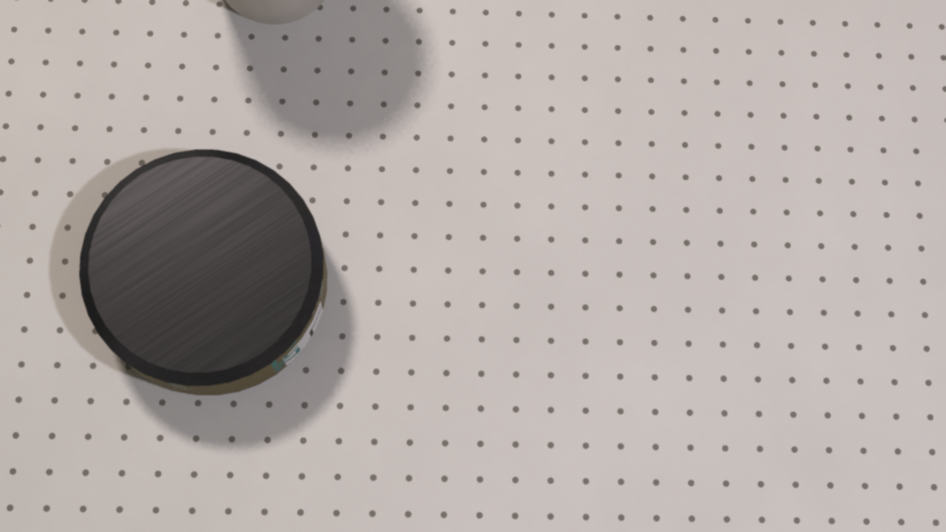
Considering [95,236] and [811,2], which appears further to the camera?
[811,2]

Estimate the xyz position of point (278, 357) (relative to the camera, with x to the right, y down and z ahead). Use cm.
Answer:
(-6.7, 3.2, 50.6)

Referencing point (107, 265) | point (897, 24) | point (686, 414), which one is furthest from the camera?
point (897, 24)

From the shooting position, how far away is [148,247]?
50.7 cm

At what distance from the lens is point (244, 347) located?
50.1 cm

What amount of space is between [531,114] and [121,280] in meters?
0.167

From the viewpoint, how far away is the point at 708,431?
21.17 inches

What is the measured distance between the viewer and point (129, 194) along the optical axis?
51.0 centimetres

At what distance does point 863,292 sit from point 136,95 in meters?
0.286

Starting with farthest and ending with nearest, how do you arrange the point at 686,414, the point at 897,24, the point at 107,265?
the point at 897,24
the point at 686,414
the point at 107,265

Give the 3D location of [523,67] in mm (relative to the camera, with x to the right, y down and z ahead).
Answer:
(20, -77, 564)

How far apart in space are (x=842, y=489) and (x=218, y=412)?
231 mm

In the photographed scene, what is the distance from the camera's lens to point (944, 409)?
0.544 metres

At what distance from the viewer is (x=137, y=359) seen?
49.9cm

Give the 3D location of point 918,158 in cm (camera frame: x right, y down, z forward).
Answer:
(17.2, -4.2, 56.4)

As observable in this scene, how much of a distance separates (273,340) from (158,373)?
0.134 ft

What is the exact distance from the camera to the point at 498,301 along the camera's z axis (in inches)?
21.43

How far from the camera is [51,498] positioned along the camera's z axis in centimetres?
52.1

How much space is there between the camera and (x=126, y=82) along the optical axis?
0.555m

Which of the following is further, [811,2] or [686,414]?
[811,2]

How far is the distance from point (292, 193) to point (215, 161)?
1.16 inches

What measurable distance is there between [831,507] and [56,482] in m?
0.281
